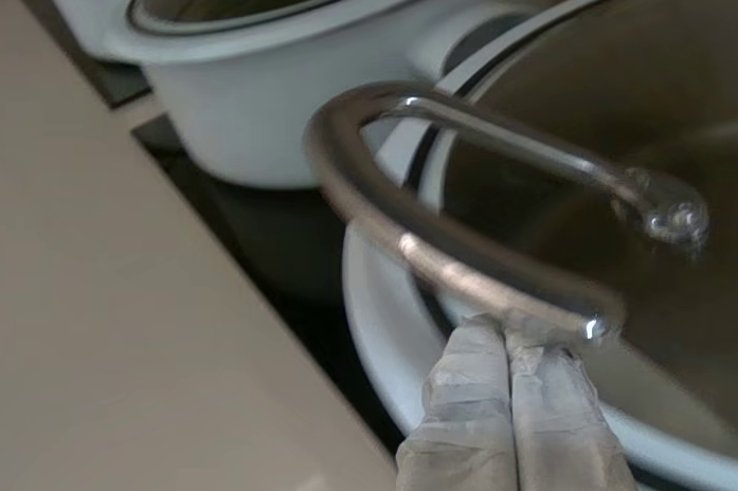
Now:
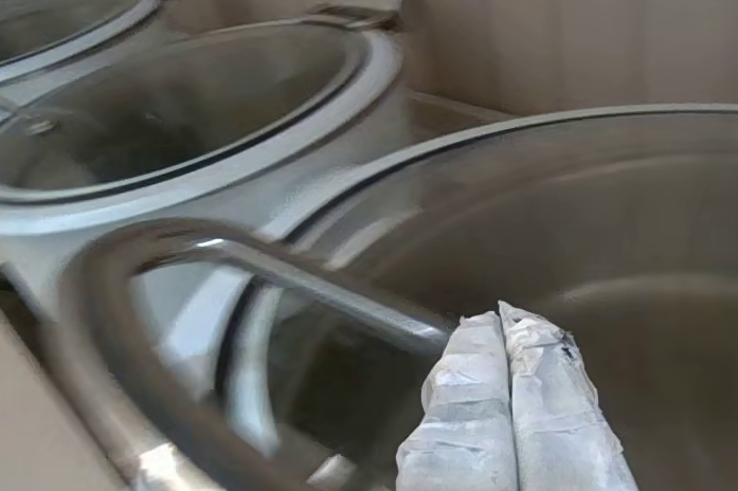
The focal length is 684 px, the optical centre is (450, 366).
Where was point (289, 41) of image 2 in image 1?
out of view
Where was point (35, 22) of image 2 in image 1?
out of view
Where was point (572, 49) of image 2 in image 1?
out of view
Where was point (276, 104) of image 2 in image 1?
out of view
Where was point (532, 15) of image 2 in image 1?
out of view
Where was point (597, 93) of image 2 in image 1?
out of view
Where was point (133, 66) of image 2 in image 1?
out of view
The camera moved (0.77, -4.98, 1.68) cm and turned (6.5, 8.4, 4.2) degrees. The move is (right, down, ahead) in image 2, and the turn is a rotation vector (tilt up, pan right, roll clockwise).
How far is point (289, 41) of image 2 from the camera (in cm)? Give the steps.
Same point in image 1: out of view, so can't triangulate
Estimated depth ≈ 54.8 cm
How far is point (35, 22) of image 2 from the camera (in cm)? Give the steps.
Same point in image 1: out of view, so can't triangulate
Estimated depth ≈ 82.7 cm
